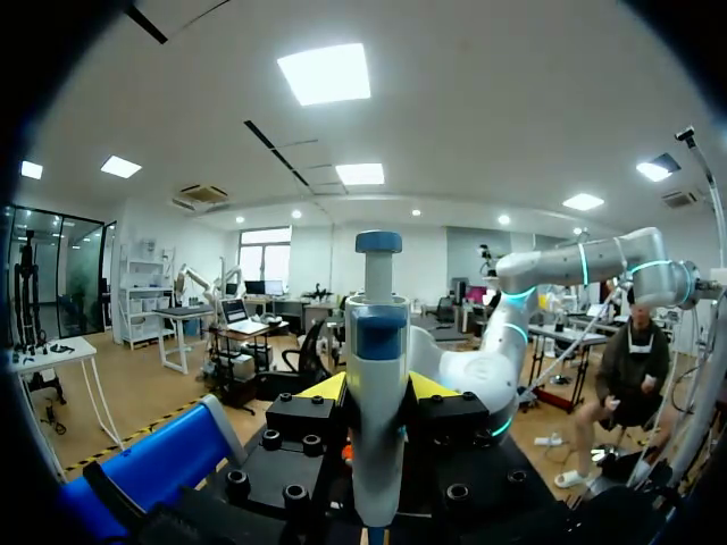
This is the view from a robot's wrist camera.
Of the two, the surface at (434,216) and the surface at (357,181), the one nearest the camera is the surface at (357,181).
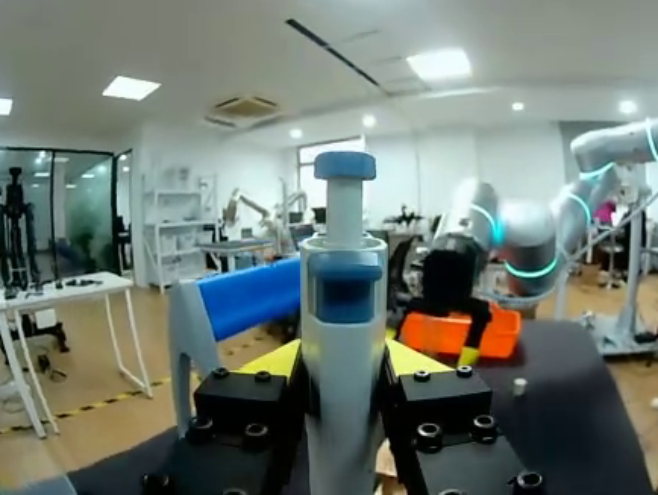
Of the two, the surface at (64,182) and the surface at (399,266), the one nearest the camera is the surface at (399,266).
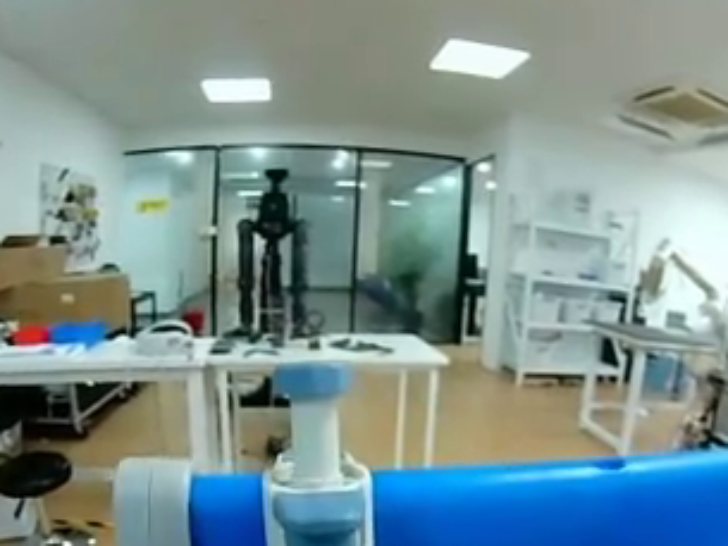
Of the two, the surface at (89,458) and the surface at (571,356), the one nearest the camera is the surface at (89,458).
